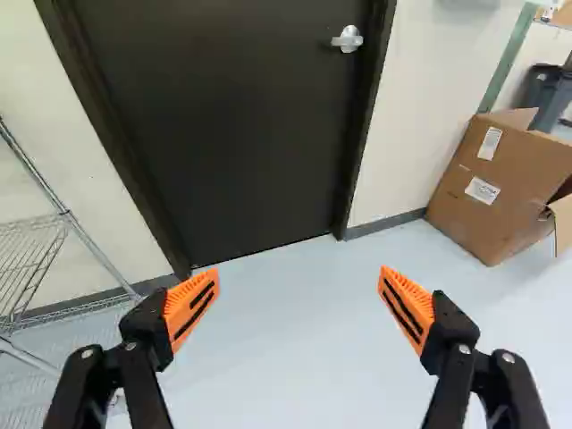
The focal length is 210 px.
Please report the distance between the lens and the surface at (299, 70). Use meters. 0.782 m.
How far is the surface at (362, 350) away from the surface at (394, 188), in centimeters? 87.3 cm.
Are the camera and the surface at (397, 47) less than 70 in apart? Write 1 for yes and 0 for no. 1
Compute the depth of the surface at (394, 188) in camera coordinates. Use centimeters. 124.2 cm.
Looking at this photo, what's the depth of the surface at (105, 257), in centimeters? 83.6 cm.
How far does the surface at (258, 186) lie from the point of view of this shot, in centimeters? 102.6 cm.
